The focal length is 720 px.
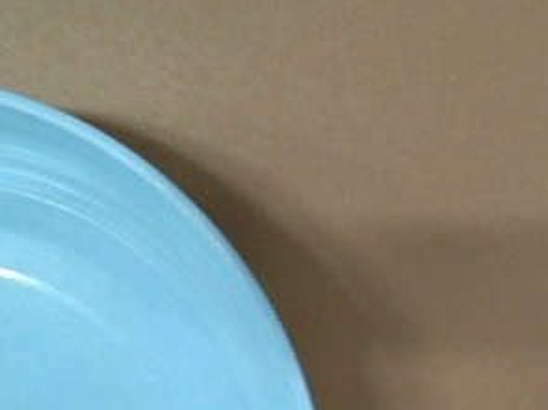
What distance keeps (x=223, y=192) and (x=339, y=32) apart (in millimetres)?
46

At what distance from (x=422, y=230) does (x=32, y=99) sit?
98 mm

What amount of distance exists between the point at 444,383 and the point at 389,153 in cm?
5.7

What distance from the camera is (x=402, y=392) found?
169 mm

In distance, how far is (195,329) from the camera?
16.5 centimetres

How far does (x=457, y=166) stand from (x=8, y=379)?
0.382 feet

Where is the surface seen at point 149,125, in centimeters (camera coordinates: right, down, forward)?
(-2.9, -1.8, 17.8)

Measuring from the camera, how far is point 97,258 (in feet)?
0.561

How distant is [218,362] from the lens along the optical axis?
6.44 inches

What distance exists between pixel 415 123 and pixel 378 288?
0.131ft

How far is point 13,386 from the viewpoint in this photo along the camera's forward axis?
175mm

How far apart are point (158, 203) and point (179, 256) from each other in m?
0.013

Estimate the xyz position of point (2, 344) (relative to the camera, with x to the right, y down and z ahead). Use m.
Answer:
(-0.062, 0.033, 0.174)

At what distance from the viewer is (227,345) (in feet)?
0.533

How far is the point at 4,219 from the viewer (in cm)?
17.6

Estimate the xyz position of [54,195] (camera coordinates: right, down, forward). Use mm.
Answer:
(-50, -2, 174)

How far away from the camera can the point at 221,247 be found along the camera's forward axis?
0.162 metres

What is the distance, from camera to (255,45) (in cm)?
17.4
